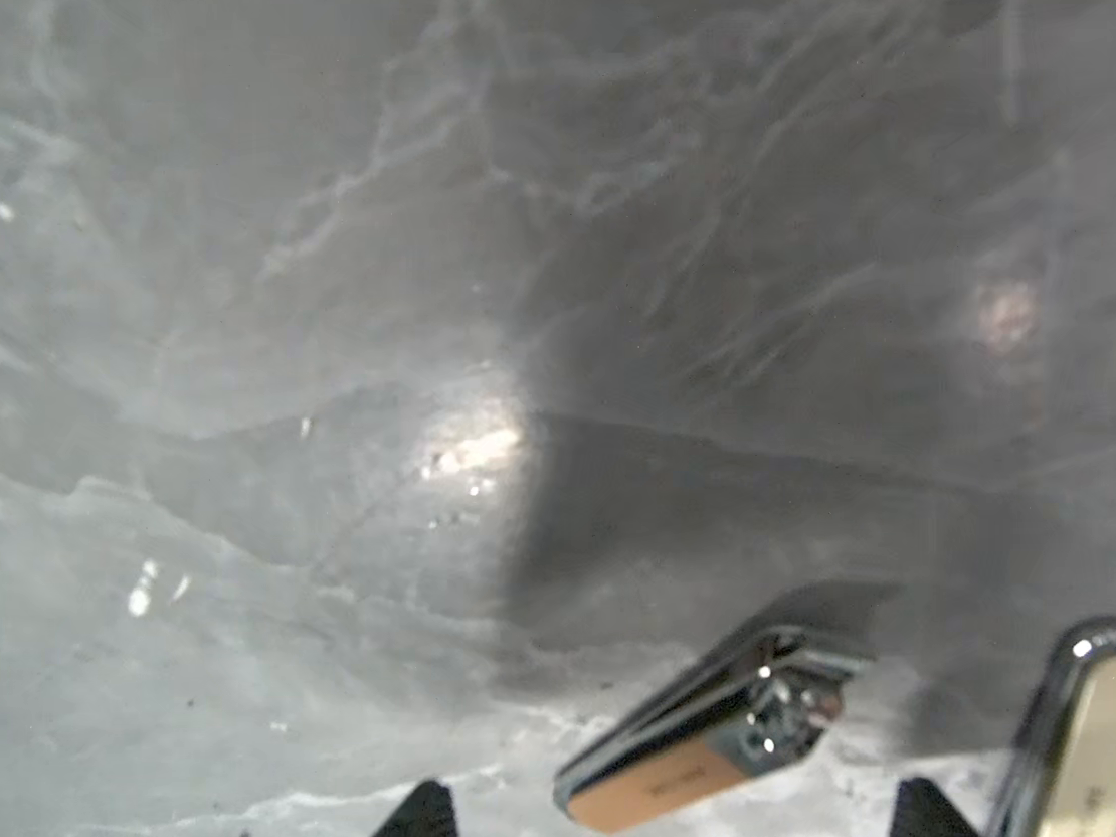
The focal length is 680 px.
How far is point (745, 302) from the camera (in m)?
0.076
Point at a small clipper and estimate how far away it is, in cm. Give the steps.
Position in the image: (748, 708)
Edge pixels: (674, 680), (751, 779)
Size in pixels = √((751 − 674)² + (779 − 680)²) = 125 px
Physical size ≈ 1.9 cm
Depth = focal length × physical size ÷ size in pixels = 680 × 1.9 ÷ 125 = 10.3 cm
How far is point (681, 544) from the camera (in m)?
0.092
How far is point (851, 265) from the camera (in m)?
0.073
